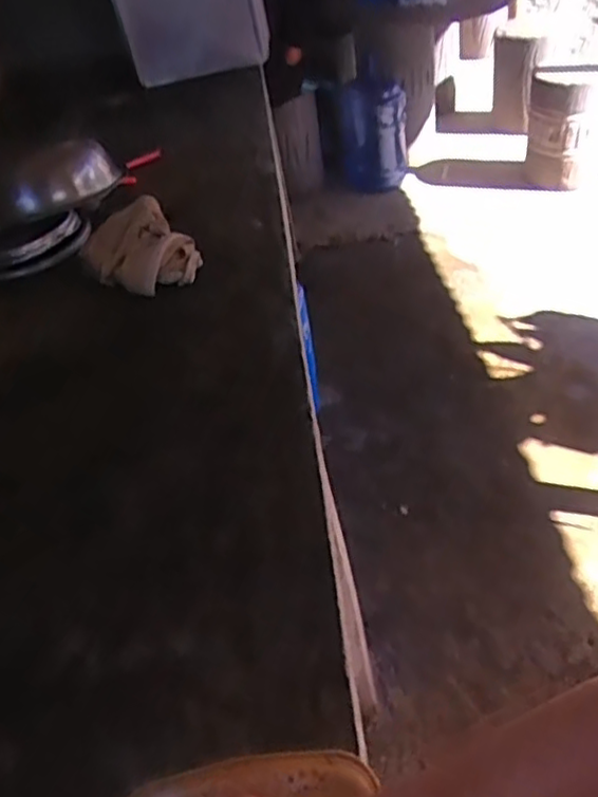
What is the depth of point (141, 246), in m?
1.036
